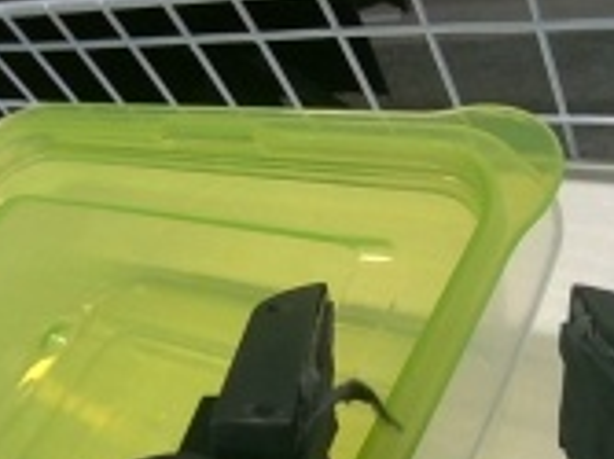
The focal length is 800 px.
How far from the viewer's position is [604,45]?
1475 millimetres

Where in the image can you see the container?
(64, 361)

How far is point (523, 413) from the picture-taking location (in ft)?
0.467

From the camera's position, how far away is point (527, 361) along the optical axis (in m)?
0.150

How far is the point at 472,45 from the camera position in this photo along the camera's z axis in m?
1.648

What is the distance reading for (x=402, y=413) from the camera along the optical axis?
0.084 metres

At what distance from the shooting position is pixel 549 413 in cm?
14.0
